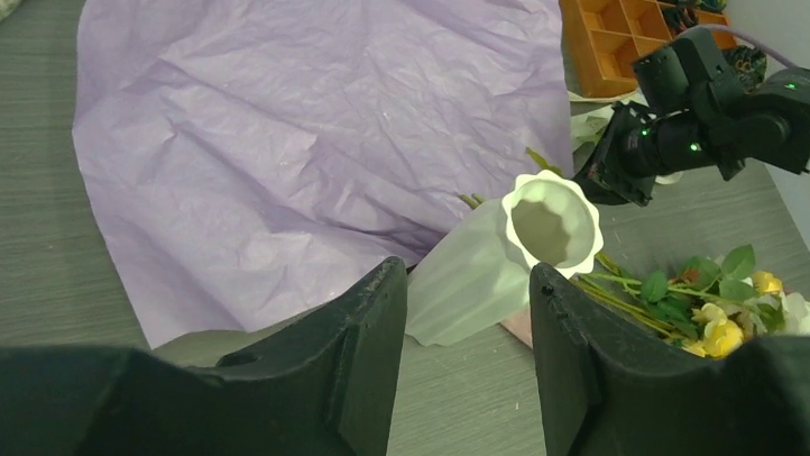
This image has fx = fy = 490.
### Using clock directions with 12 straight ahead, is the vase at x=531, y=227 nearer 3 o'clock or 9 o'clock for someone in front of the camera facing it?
9 o'clock

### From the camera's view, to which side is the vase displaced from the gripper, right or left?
Right

